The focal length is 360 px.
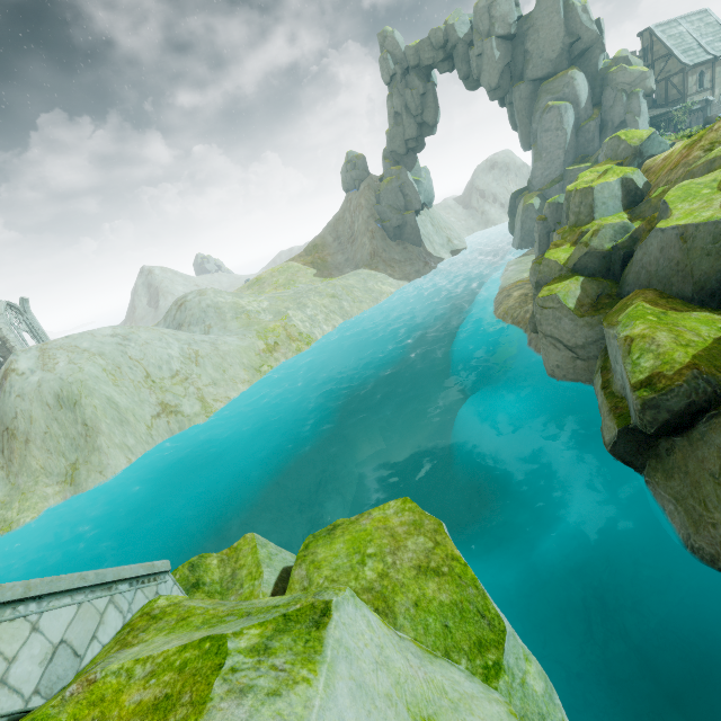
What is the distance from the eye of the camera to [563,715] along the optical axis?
4840 mm

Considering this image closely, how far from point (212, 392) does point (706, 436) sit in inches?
1124

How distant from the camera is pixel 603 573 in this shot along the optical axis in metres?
10.8

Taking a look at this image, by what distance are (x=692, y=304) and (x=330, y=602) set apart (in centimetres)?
1421

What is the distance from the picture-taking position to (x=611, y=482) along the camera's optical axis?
12750 millimetres

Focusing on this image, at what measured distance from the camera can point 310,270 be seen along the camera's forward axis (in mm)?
53062

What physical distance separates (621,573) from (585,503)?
2.23 metres

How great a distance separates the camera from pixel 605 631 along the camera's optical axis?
992 centimetres

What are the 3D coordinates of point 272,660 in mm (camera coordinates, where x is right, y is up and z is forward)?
(-837, -2840, 3410)

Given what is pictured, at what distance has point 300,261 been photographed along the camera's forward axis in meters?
55.5

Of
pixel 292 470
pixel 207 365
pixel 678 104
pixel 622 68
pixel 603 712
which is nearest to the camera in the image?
pixel 603 712

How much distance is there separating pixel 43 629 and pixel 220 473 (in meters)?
21.4

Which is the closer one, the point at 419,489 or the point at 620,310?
the point at 620,310

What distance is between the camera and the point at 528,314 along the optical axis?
2356 cm

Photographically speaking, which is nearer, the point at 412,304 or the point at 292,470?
the point at 292,470

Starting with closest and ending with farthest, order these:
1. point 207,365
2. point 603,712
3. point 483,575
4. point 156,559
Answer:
point 603,712, point 483,575, point 156,559, point 207,365

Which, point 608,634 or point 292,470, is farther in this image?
point 292,470

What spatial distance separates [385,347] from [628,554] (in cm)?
2736

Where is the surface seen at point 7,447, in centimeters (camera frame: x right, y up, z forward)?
(-2232, -552, 2278)

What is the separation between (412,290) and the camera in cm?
4750

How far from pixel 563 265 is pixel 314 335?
81.1 feet

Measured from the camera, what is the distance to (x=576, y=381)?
16562 millimetres

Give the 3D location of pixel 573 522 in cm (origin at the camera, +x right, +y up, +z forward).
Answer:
(703, -533, 1188)
